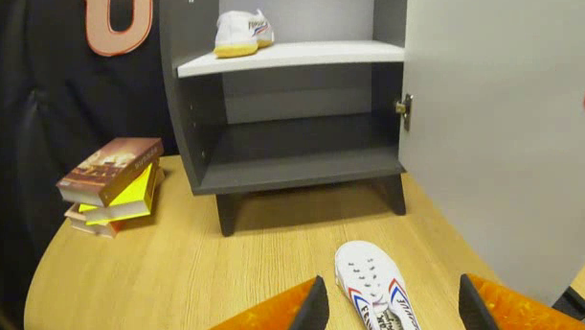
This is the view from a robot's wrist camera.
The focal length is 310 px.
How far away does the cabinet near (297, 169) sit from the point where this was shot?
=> Close to 20.5 inches.
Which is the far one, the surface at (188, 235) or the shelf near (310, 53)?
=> The surface at (188, 235) sits farther back.
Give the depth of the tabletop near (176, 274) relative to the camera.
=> Maybe 18.1 inches.
